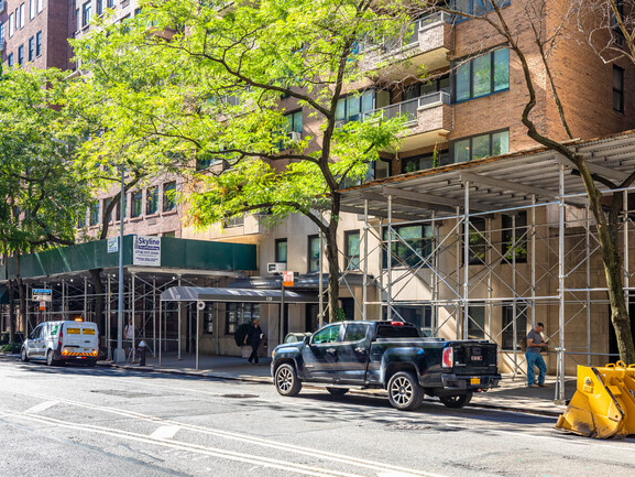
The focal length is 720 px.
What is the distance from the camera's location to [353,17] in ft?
61.4

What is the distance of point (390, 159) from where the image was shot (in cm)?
2896

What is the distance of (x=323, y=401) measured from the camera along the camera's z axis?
16.1m

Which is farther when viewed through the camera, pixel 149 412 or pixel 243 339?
pixel 243 339

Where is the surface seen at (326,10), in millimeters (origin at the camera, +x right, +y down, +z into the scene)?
(221, -5710, 18077)

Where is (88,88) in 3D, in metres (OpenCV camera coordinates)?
(-10.18, -6.65, 32.17)

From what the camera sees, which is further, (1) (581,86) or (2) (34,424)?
(1) (581,86)

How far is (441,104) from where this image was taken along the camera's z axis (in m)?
25.5

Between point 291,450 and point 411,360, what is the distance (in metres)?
5.42

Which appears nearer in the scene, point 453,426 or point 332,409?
point 453,426

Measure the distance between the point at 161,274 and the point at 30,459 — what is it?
2514 centimetres

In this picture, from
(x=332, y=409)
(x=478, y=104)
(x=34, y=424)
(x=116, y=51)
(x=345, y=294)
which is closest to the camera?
(x=34, y=424)

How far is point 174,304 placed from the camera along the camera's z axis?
3989 cm

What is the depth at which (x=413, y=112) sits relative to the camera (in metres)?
27.3

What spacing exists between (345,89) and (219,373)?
12959mm

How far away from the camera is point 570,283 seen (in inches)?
853

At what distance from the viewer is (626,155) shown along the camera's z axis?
15.7 meters

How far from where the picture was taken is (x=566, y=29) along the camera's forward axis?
77.1ft

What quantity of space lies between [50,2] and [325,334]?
5043 centimetres

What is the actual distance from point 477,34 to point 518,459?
1925 centimetres

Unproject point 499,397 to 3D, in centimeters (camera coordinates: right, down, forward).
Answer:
(424, 370, 1680)

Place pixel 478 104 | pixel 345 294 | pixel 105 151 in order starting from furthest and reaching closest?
pixel 345 294 → pixel 478 104 → pixel 105 151

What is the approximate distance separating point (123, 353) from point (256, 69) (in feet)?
49.8
